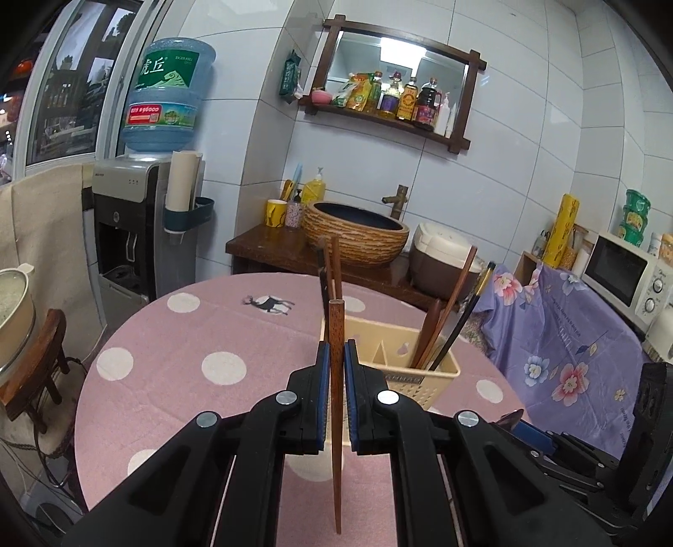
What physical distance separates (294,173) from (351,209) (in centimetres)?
32.7

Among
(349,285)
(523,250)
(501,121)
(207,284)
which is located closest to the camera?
(207,284)

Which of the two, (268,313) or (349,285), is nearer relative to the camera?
(268,313)

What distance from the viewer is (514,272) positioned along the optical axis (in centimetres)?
114.6

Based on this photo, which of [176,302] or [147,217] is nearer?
[176,302]

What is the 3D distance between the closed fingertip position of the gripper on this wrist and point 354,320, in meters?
0.15

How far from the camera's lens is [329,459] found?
0.846 feet

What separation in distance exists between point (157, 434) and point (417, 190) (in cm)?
120.0

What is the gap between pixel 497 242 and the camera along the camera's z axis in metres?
1.11

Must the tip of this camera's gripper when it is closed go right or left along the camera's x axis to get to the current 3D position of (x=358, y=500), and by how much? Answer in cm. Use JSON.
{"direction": "right", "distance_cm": 2.4}

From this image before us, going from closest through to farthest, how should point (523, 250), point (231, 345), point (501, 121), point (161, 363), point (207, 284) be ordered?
1. point (161, 363)
2. point (231, 345)
3. point (207, 284)
4. point (501, 121)
5. point (523, 250)

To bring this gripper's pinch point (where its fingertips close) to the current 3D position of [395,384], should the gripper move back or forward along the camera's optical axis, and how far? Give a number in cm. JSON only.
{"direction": "forward", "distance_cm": 9.5}

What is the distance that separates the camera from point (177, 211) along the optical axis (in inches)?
23.59

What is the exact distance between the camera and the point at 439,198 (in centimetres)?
107.7

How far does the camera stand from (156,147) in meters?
0.55

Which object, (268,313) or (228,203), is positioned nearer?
(268,313)

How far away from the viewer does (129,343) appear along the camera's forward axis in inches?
12.37

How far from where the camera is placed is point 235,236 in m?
0.85

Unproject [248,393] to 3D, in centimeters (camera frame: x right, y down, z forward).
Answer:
(-12.3, 15.6, 32.1)

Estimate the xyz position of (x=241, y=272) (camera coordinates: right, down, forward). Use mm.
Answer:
(-352, -32, 901)

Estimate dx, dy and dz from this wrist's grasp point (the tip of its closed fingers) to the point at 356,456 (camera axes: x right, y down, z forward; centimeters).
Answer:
(2.5, 18.5, 13.8)

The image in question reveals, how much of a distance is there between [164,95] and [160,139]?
0.455ft

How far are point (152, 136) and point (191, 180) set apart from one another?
21.2cm

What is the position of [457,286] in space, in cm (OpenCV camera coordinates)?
(13.2, 0.5, 26.3)

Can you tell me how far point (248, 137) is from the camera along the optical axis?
0.70m

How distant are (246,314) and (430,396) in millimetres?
371

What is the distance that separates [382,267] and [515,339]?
0.54 meters
